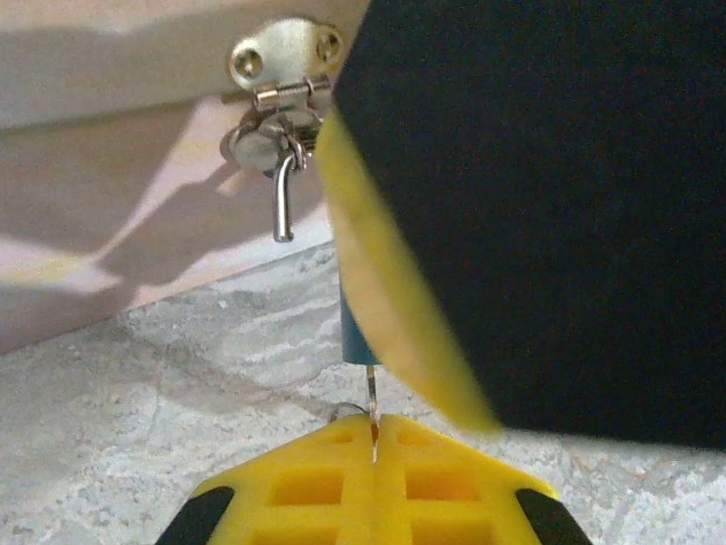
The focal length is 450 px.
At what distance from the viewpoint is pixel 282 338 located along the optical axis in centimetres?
13.4

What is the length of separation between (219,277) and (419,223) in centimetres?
11.3

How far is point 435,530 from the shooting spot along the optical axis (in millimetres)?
58

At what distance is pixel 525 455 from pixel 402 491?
7.9cm

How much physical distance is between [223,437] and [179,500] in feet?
0.056

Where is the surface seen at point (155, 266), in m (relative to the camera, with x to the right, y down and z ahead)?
(-0.055, -0.002, 0.119)

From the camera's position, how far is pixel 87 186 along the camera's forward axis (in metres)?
0.085

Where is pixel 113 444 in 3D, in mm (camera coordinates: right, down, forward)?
(-63, 43, 112)

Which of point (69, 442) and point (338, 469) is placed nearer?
point (338, 469)

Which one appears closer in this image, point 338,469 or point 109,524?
point 338,469

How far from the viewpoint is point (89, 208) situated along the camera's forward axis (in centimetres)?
9.0

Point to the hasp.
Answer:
(282, 66)

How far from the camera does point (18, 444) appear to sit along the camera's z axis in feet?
0.358

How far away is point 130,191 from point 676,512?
0.164 metres

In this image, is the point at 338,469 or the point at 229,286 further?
the point at 229,286

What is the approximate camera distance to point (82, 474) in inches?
4.25

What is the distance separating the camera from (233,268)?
0.139m

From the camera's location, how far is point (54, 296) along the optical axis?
10.9 cm
